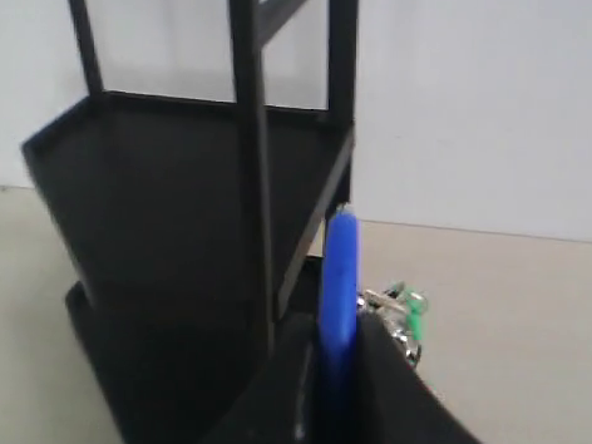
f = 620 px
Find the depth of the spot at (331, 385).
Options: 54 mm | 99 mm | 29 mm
99 mm
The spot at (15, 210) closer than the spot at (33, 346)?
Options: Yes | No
No
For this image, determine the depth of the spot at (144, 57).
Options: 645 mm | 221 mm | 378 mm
645 mm
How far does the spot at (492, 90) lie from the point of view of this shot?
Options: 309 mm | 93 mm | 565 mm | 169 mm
565 mm
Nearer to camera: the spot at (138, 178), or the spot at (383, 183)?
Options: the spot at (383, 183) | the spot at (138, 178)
the spot at (138, 178)
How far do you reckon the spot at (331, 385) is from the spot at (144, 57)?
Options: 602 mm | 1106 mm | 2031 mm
602 mm
